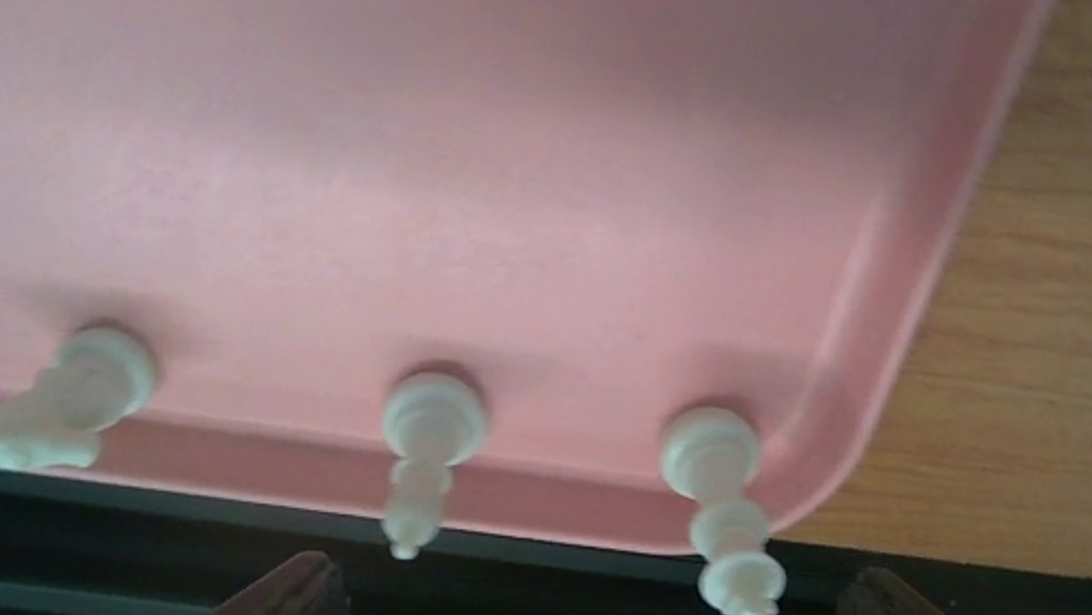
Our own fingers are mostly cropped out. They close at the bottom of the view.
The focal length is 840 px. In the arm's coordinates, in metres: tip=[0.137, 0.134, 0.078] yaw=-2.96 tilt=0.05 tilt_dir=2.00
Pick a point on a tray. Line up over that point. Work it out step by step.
Tray: at (600, 110)
Going straight down, the gripper lands at: (597, 322)
Offset right in the picture ≈ 0.001 m
Offset up in the picture ≈ 0.038 m
Picture right, in the arm's axes = (cos(yaw), sin(yaw)) = (cos(-2.96), sin(-2.96)) = (-0.984, -0.181)
Picture up, in the arm's axes = (-sin(yaw), cos(yaw)) = (0.181, -0.984)
Move = offset right * picture right + offset up * picture up = 0.001 * (-0.984, -0.181) + 0.038 * (0.181, -0.984) = (0.006, -0.038) m
Goal = tip + move = (0.137, 0.134) + (0.006, -0.038) = (0.143, 0.096) m
Length of the move = sqrt(0.006^2 + (-0.038)^2) = 0.038 m
Lined up to begin with (within 0.02 m)? 0.038 >= 0.02, so no
